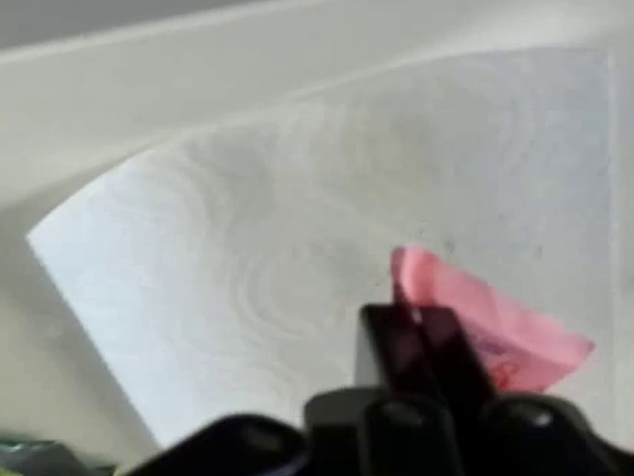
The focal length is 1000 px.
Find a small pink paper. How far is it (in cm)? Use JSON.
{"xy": [533, 352], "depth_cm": 16.8}
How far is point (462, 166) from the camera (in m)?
0.316
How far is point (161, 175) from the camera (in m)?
0.305
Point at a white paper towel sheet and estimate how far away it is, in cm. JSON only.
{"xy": [211, 252], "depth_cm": 33.2}
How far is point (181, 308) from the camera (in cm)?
34.5
